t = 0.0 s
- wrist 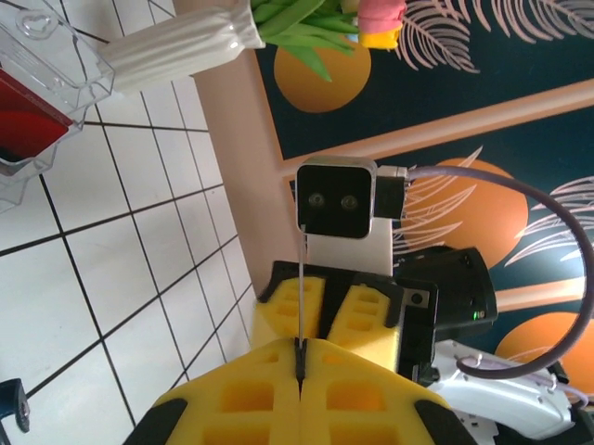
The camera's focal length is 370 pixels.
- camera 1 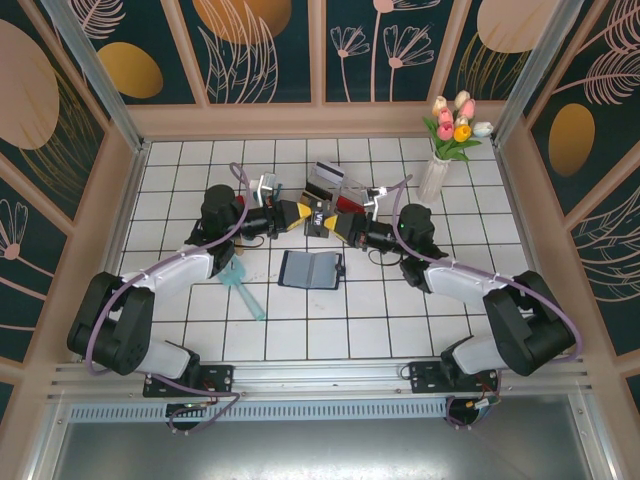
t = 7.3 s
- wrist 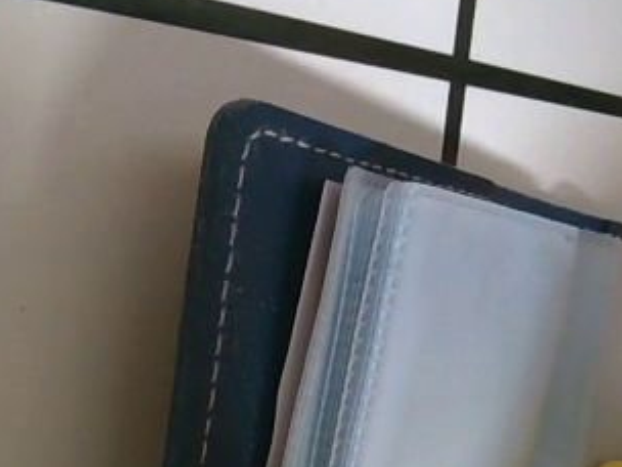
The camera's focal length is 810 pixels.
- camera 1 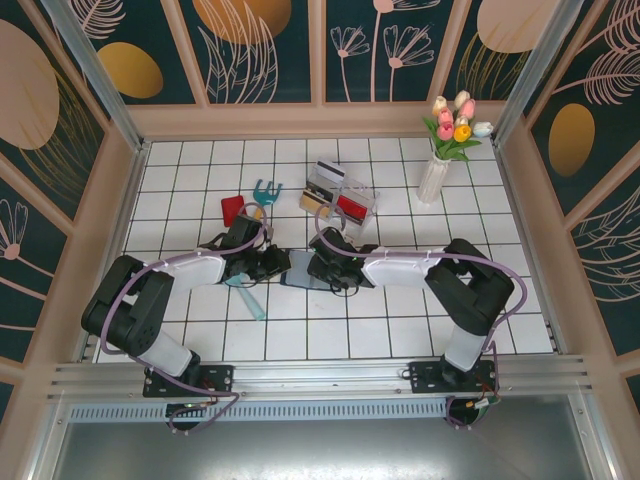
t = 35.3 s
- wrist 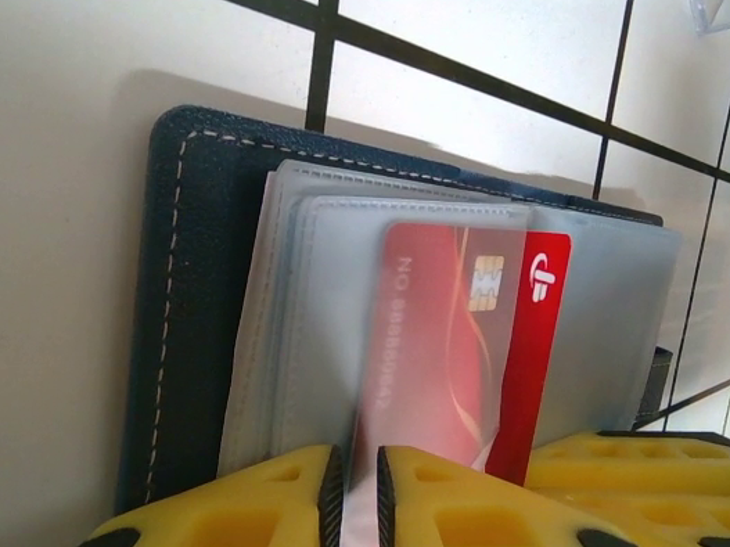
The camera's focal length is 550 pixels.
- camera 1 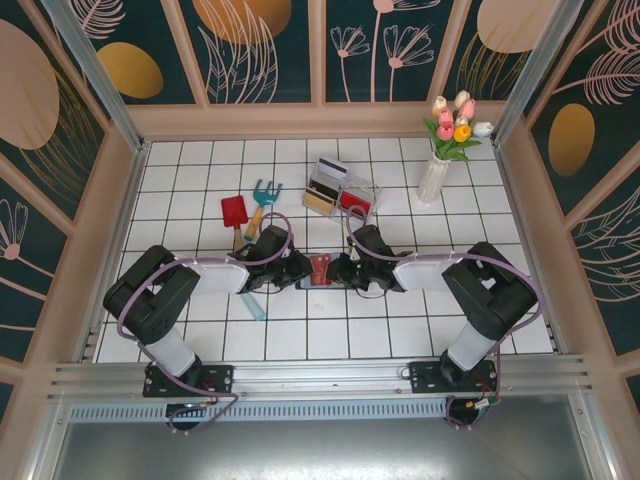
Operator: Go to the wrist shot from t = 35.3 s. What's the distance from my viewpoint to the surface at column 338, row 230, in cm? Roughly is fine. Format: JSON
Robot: {"answer_cm": 8}
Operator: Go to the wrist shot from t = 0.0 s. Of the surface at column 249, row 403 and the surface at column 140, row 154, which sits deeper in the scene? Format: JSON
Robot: {"answer": "surface at column 140, row 154"}
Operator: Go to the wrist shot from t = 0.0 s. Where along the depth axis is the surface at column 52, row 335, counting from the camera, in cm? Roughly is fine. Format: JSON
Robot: {"answer_cm": 28}
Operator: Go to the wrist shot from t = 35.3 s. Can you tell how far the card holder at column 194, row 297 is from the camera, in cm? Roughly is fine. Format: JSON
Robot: {"answer_cm": 7}
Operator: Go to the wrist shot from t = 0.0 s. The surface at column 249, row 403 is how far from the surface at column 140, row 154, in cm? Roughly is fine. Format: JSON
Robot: {"answer_cm": 44}
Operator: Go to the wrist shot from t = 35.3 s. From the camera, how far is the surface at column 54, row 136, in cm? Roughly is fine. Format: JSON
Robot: {"answer_cm": 6}
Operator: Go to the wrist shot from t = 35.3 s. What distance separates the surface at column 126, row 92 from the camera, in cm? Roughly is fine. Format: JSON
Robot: {"answer_cm": 7}
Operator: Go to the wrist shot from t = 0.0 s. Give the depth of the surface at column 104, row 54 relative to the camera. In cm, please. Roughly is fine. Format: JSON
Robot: {"answer_cm": 40}
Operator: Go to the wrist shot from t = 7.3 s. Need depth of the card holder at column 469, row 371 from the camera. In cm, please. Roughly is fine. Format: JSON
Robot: {"answer_cm": 13}
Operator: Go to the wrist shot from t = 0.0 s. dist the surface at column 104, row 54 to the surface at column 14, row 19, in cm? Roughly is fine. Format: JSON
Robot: {"answer_cm": 21}
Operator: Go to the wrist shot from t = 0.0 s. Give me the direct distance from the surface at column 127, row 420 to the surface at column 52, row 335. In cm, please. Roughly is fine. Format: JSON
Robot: {"answer_cm": 11}
